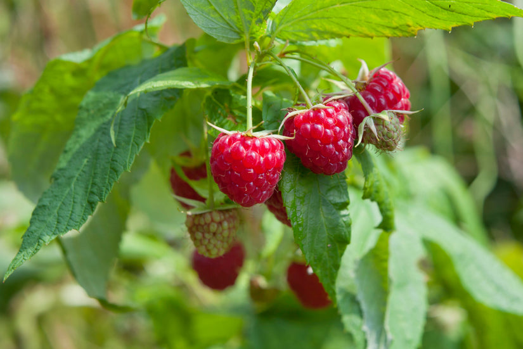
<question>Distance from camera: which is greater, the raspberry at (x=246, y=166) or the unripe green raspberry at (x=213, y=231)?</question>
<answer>The unripe green raspberry.</answer>
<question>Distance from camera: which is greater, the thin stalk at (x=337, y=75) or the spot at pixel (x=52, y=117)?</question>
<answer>The spot at pixel (x=52, y=117).</answer>
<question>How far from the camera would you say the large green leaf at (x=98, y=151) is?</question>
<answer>Around 20.0 cm.</answer>
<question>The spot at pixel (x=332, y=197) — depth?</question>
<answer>Around 18.3 cm.</answer>
